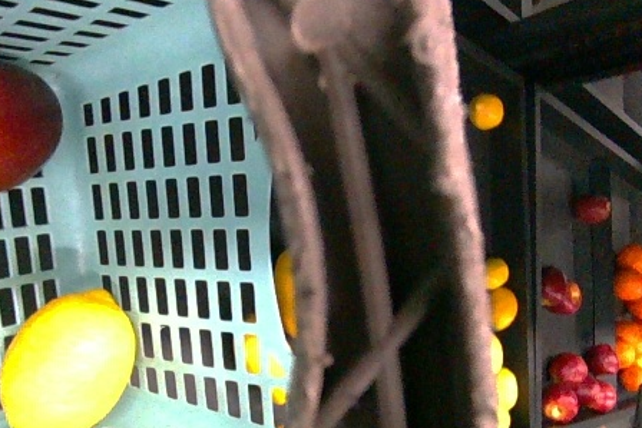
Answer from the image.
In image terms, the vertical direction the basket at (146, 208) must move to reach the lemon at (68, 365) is down.
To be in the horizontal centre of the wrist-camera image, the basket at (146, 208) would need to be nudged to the right.
